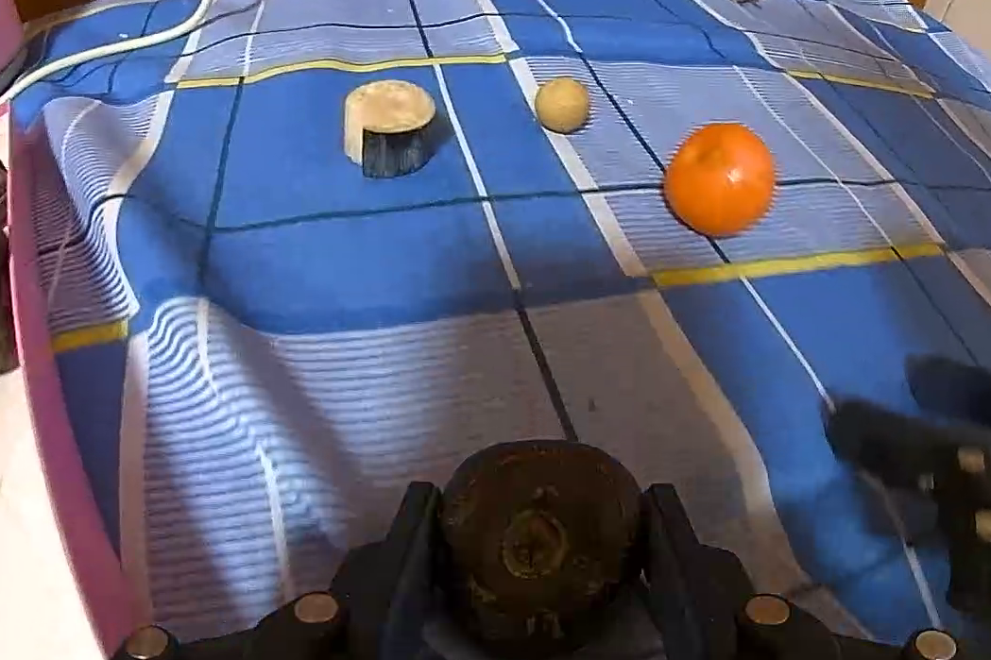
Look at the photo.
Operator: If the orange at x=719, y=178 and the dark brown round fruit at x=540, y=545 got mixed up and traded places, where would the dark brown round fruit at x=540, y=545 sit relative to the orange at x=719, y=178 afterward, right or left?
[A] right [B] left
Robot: [A] right
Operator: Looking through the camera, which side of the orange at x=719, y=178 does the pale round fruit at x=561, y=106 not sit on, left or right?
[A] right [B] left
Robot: [A] right
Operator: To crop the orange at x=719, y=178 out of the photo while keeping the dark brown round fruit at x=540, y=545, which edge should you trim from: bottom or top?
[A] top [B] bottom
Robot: [A] top
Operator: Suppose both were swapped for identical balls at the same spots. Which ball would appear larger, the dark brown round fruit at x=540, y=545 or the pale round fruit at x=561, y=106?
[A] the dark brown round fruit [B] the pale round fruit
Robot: [A] the dark brown round fruit
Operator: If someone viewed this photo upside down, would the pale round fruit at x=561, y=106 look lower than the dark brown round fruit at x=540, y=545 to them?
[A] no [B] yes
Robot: [B] yes
